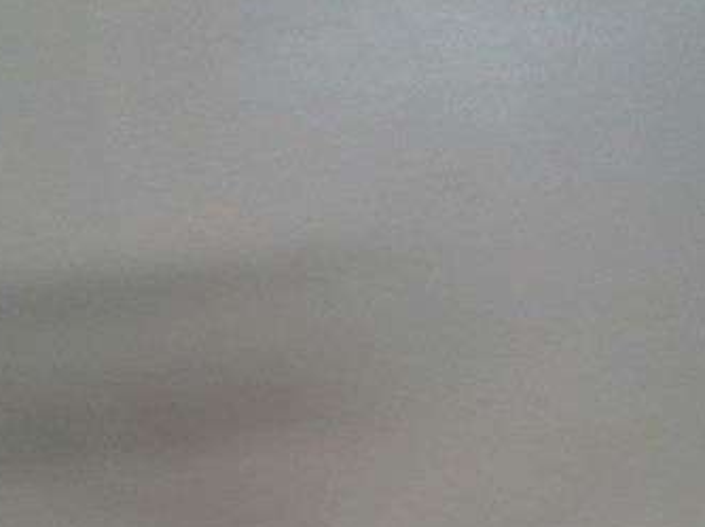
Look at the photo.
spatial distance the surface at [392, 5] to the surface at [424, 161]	111mm
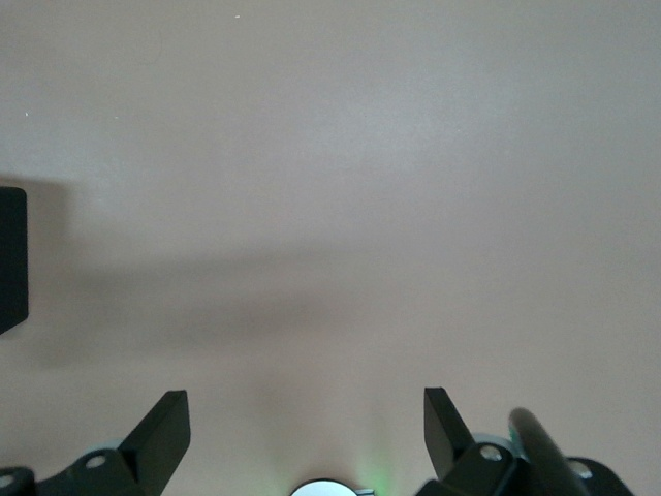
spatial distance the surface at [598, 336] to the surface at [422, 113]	476mm
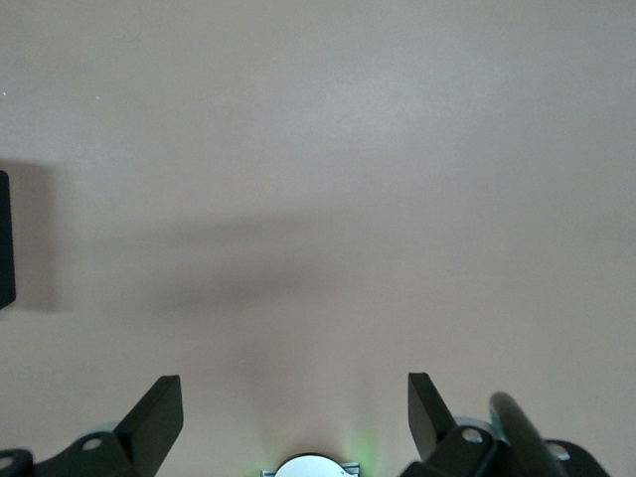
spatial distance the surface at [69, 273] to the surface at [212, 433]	381mm
